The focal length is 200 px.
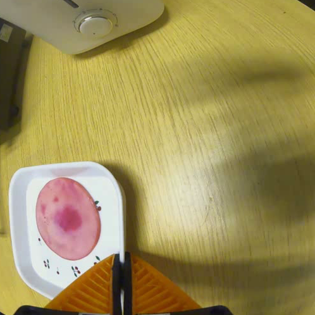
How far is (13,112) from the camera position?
20.8 cm

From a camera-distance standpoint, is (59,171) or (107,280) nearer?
(107,280)

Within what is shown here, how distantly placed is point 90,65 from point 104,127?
94 millimetres

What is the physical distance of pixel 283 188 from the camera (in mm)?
119

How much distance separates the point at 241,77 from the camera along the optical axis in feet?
0.470

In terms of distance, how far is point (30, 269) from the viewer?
0.158 m

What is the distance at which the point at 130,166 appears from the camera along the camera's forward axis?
6.13 inches

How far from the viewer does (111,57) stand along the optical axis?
0.613ft

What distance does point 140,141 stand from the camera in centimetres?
15.7

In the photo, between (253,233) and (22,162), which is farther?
(22,162)

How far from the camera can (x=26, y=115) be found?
0.214 m

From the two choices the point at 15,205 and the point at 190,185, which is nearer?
the point at 190,185

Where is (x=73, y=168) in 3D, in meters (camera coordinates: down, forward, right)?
(0.009, 0.150, -0.065)

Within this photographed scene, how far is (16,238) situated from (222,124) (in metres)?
0.235

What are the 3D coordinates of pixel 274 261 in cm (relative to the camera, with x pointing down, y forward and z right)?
(8.0, 10.6, 8.7)

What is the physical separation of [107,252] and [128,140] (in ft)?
0.344

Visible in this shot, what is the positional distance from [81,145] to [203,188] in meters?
0.112
